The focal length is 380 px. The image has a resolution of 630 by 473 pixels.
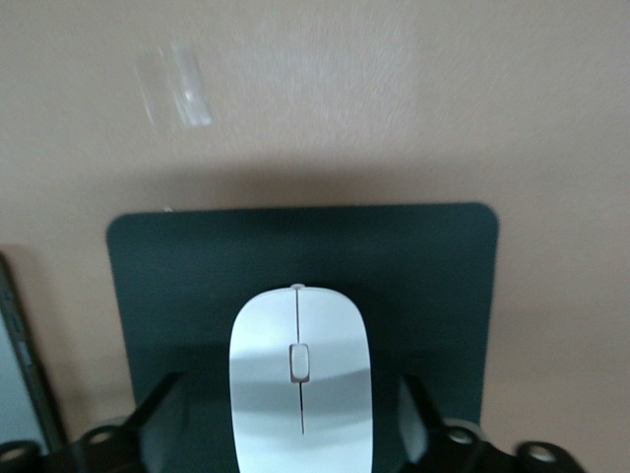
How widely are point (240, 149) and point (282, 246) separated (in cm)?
4.2

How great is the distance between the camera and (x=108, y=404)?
175 mm

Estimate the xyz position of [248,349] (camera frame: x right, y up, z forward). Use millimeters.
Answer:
(-28, -44, 155)

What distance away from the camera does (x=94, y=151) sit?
0.486 ft

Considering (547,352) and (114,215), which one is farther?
(547,352)

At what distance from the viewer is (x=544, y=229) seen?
0.162 meters

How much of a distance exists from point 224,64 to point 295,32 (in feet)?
0.095

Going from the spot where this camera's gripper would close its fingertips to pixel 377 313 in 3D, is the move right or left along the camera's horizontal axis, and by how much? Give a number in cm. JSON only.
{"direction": "right", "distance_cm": 3.6}

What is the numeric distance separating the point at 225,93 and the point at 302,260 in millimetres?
72

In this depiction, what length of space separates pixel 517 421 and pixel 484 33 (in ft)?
0.573

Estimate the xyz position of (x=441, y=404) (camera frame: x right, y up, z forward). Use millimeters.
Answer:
(58, -77, 180)

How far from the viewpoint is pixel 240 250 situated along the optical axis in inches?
6.25

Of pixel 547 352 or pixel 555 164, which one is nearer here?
pixel 555 164

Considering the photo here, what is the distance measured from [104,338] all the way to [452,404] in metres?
0.162

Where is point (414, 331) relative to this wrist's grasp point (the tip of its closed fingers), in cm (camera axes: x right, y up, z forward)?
(5.3, 2.2, 0.5)

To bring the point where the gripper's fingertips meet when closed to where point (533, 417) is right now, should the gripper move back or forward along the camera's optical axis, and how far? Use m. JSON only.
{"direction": "forward", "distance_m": 0.020}

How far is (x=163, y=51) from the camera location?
0.141 m

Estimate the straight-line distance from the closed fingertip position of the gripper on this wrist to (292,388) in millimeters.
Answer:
10

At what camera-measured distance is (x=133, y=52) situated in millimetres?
140

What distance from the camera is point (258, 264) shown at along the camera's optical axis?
16.0 centimetres

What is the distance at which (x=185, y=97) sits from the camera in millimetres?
144

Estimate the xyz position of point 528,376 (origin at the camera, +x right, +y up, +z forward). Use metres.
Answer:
(0.099, -0.064, 0.179)

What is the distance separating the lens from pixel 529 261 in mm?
165

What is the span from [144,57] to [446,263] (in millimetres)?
144
